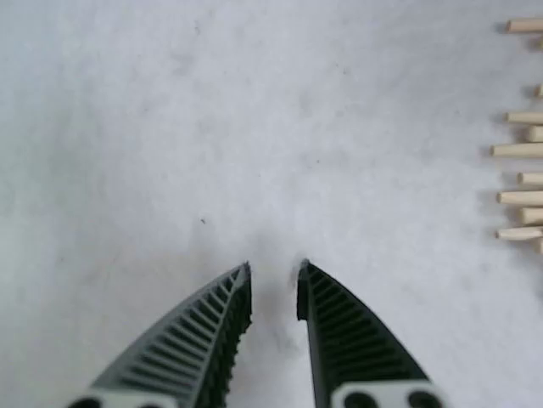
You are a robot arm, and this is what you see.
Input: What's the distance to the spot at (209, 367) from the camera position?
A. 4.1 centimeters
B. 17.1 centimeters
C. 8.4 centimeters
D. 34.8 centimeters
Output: C.
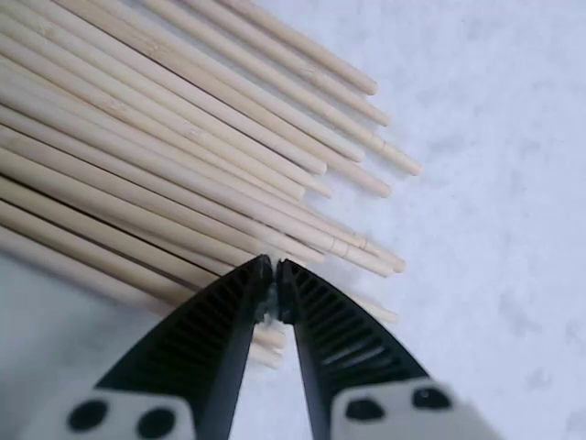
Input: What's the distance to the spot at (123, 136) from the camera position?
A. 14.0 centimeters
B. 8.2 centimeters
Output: A.
